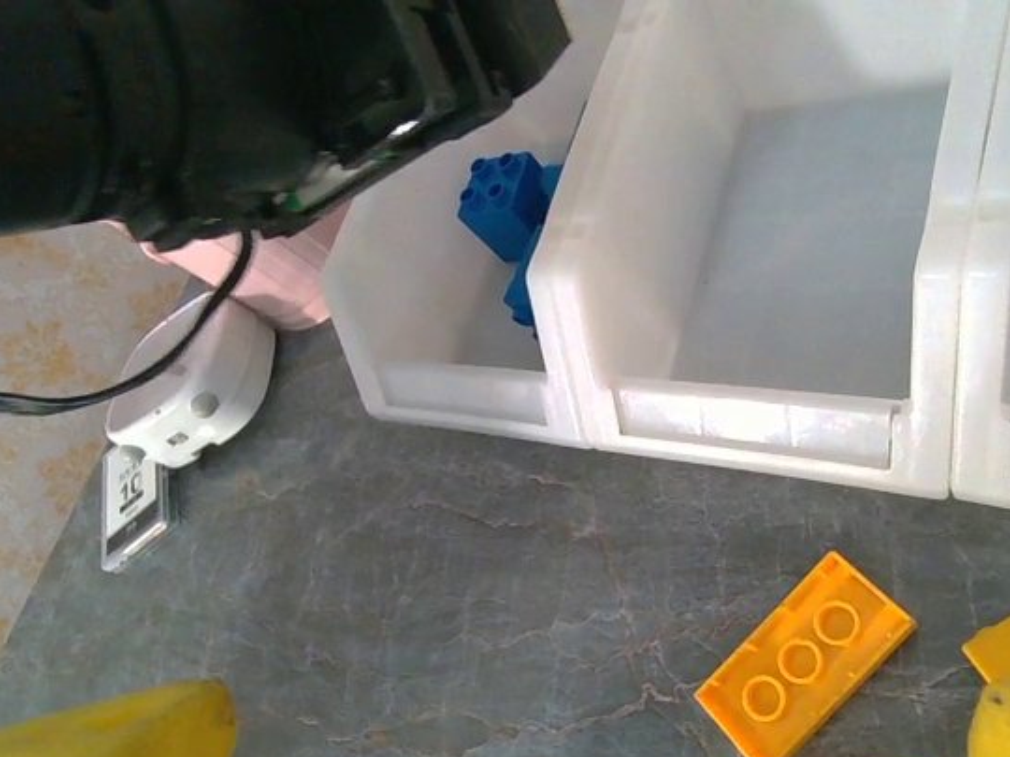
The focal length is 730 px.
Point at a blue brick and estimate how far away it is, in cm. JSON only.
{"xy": [505, 204], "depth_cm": 32.5}
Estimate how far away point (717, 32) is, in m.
0.284
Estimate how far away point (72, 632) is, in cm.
43.4
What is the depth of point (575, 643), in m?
0.273
